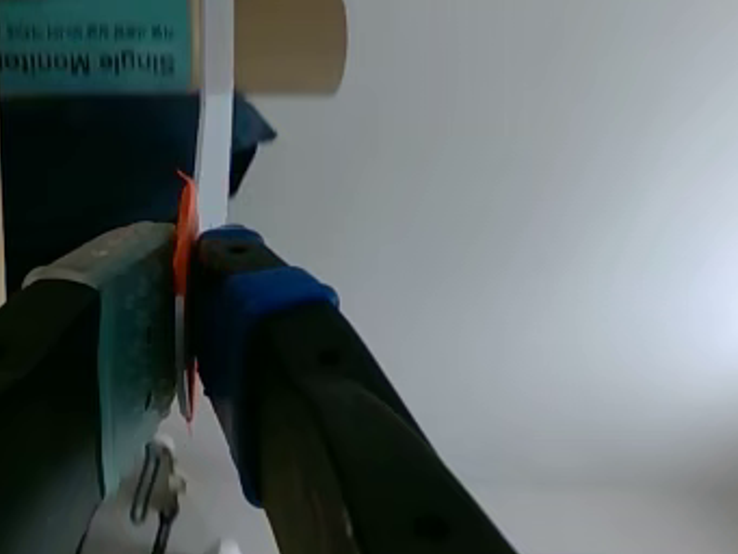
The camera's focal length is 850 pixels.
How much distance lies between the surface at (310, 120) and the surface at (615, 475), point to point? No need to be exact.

1.6 metres

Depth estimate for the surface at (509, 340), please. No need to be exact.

1.8 metres

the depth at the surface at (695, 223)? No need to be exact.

1.5 metres

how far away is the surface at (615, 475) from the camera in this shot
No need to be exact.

2.4 metres

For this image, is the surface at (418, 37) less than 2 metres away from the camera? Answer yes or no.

Yes

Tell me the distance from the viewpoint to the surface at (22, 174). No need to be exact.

0.5 metres

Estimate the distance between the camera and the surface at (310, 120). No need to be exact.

1.3 metres

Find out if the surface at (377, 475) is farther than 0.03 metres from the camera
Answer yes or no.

Yes

